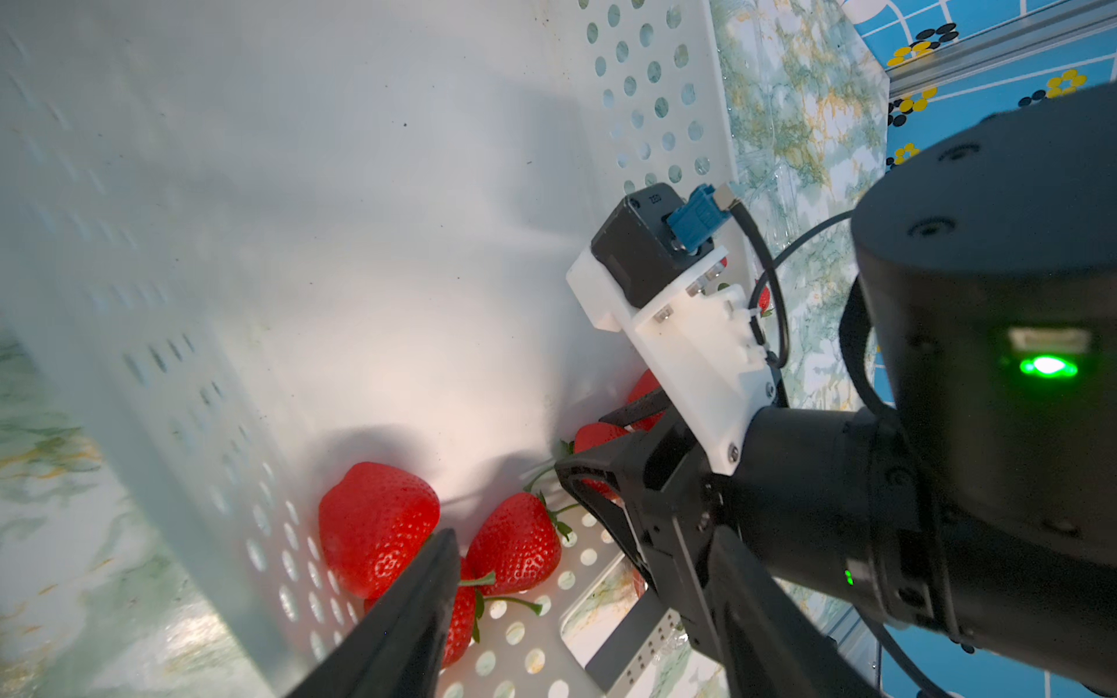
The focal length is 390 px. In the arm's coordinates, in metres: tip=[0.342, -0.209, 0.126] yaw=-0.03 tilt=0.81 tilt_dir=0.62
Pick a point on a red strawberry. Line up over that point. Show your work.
Red strawberry: pixel (378, 512)
Where the gripper would land: (421, 443)
Offset right in the image ~ -0.024 m
Offset up in the image ~ -0.016 m
Image right, in the arm's axes = (cos(yaw), sin(yaw)) = (cos(-0.03), sin(-0.03)) = (1.000, -0.030)
Image up, in the arm's axes = (-sin(yaw), cos(yaw)) = (0.030, 1.000)
Move = offset right * image right + offset up * image up = -0.024 * (1.000, -0.030) + (-0.016) * (0.030, 1.000) = (-0.024, -0.015) m
Goal = tip + move = (0.342, -0.209) + (-0.024, -0.015) = (0.318, -0.224) m
Length of the move = sqrt((-0.024)**2 + (-0.015)**2) = 0.028 m
Already lined up (within 0.02 m)? 0.028 >= 0.02, so no
